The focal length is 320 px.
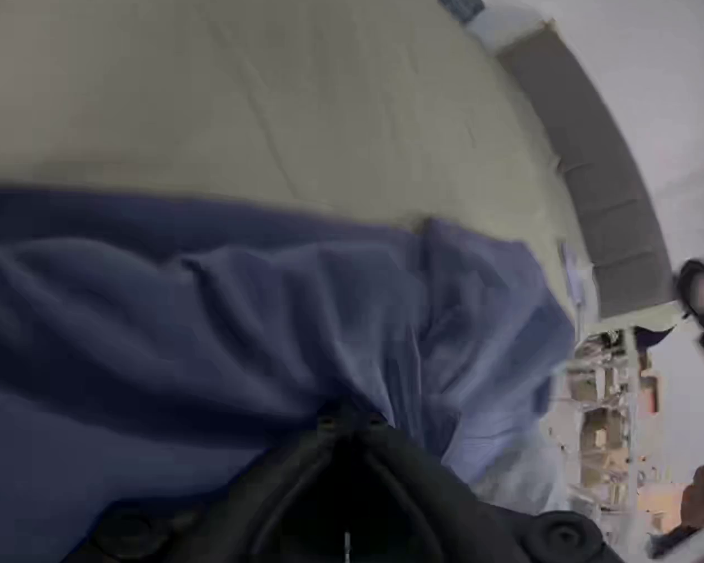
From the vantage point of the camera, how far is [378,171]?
0.595 ft

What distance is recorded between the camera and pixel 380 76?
0.217m

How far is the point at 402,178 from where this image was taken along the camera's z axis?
199 millimetres

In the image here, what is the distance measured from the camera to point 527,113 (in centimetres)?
78.0

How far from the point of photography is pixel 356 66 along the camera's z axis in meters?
0.196

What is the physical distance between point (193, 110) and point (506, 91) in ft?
2.904

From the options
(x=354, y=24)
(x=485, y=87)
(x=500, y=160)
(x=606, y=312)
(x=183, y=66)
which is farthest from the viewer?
(x=606, y=312)

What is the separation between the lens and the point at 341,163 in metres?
0.160

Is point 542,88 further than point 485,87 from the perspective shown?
Yes

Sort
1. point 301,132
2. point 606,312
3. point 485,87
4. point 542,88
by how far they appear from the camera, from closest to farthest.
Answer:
point 301,132 → point 485,87 → point 606,312 → point 542,88

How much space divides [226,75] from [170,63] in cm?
2.8

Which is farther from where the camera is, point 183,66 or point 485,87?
point 485,87

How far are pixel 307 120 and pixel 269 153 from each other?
0.117 ft

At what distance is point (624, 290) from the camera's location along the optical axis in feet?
2.312

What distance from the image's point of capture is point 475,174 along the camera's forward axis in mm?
308

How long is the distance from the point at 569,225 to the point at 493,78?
1.431 feet

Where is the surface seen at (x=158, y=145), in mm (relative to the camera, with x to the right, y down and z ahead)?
(-71, -49, 94)

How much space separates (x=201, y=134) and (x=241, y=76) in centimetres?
4.3

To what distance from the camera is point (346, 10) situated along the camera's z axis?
215 mm

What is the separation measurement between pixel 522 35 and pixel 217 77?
4.624 ft

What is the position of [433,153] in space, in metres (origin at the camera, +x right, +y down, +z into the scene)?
(0.067, -0.106, 0.242)

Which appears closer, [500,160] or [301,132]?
[301,132]

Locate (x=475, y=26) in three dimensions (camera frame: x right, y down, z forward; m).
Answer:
(0.502, -1.026, 0.926)
